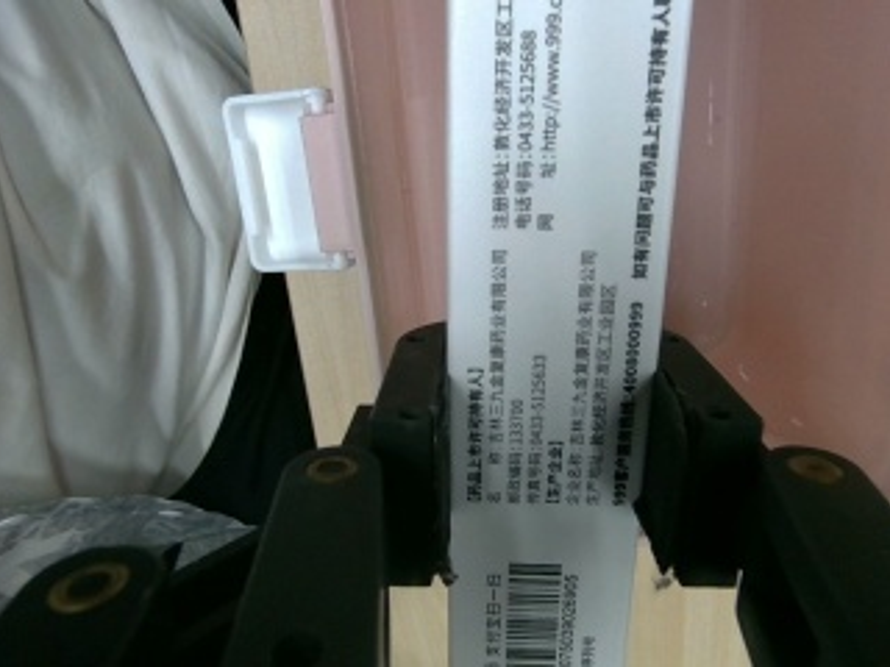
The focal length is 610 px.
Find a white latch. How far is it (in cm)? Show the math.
Position in the image: (268, 118)
Opposite edges: (278, 92), (309, 268)
Size in pixels = sqrt((309 - 278)^2 + (268 - 92)^2) = 179 px
Physical size ≈ 4.5 cm
Depth = focal length * physical size / size in pixels = 610 * 4.5 / 179 = 15.3 cm
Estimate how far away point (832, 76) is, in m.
0.198
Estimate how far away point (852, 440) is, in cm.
19.3
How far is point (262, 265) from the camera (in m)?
0.166
